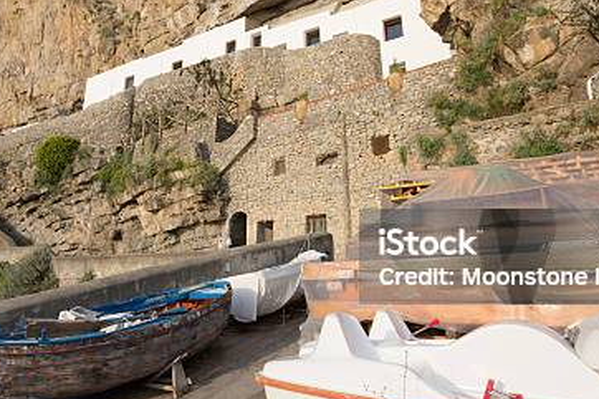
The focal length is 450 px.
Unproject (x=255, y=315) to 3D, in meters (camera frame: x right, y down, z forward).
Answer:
(-0.55, 1.38, 5.63)

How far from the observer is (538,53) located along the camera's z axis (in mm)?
9652

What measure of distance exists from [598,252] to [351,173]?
31.4 ft

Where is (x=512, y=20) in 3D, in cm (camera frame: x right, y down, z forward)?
(477, -405, 1004)

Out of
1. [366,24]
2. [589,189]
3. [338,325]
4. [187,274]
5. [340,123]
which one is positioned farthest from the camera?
[366,24]

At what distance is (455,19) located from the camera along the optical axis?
12.6 m

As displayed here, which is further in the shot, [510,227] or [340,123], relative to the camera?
[340,123]

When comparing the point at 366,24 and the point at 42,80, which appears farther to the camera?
the point at 42,80

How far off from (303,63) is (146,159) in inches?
281

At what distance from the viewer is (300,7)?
63.6ft

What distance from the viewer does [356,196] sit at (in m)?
12.4

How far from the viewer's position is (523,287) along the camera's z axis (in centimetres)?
317

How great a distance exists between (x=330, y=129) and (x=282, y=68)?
5727mm

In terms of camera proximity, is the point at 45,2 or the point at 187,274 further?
the point at 45,2

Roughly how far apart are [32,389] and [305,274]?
2456 mm

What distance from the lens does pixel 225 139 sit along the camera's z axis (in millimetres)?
15765

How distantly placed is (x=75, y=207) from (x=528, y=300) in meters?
18.9

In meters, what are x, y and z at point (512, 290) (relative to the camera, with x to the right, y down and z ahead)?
(1.41, 0.59, 3.20)

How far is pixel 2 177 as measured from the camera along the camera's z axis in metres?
21.3

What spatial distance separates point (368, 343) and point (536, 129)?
7665 millimetres

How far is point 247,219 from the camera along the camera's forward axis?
14.5 m

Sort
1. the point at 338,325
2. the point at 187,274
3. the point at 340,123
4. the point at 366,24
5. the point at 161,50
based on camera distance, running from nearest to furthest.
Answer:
the point at 338,325
the point at 187,274
the point at 340,123
the point at 366,24
the point at 161,50

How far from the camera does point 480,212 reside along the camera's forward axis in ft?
10.3
